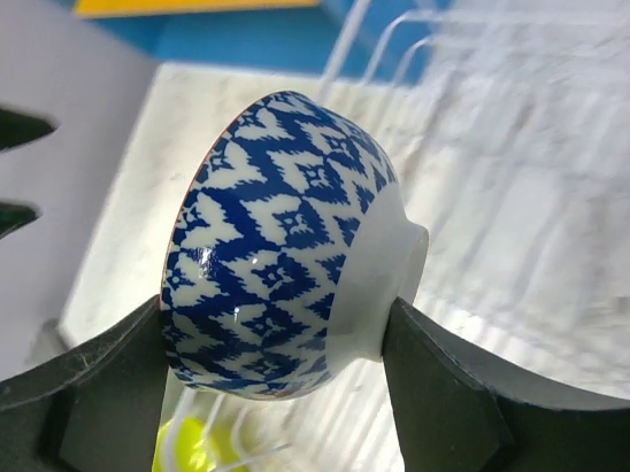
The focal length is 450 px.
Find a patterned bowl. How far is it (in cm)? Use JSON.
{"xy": [293, 250], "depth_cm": 11.6}
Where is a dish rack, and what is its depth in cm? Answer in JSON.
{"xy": [534, 87], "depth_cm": 33.7}
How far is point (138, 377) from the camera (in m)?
0.106
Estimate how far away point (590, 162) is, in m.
0.303
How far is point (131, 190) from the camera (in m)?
0.711
